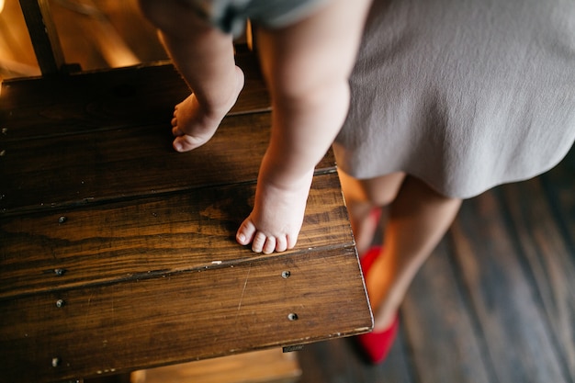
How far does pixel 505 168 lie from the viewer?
0.76 metres

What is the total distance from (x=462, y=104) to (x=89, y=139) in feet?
1.55

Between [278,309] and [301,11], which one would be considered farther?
[278,309]

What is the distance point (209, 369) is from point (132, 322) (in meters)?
0.43

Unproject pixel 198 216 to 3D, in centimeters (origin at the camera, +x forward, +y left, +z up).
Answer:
(71, 11, -3)

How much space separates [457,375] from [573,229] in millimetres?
437

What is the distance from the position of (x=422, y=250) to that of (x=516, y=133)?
1.04 ft

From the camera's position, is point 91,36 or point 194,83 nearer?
point 194,83

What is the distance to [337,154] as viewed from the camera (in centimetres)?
82

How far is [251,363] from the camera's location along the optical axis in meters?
1.04

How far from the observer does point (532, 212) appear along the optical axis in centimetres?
130

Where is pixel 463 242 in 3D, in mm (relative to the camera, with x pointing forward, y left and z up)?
(1270, -388, -113)

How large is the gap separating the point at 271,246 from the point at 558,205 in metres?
0.89

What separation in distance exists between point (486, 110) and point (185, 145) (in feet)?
1.22

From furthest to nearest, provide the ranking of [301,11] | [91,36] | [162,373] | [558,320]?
[91,36] → [558,320] → [162,373] → [301,11]

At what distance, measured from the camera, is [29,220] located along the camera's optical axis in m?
0.70

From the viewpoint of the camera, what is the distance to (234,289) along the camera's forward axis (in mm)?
665

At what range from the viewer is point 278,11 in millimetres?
409

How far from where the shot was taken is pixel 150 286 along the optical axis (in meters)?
0.66

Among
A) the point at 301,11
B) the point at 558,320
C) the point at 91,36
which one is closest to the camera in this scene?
the point at 301,11

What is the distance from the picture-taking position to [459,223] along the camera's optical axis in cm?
129

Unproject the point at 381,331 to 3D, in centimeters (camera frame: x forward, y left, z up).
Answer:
(114, -19, -28)
